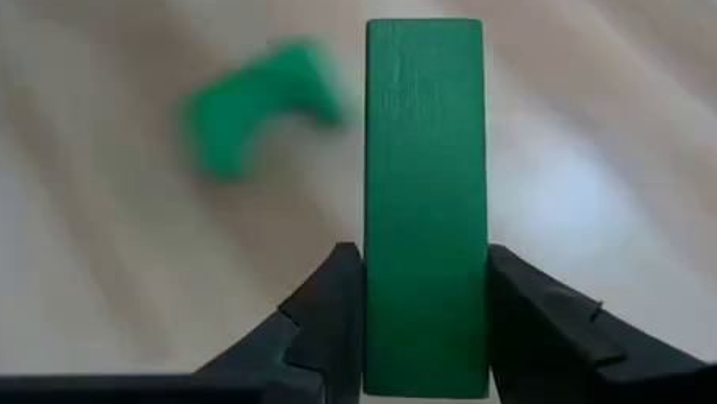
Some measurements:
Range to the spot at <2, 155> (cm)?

25.3 cm.

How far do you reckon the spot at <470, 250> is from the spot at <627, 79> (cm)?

13.5 cm.

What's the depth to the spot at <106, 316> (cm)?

22.1 cm.

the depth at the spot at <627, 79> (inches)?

7.4 in.

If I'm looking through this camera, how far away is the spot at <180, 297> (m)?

0.214 m.

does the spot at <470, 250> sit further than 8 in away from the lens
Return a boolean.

False

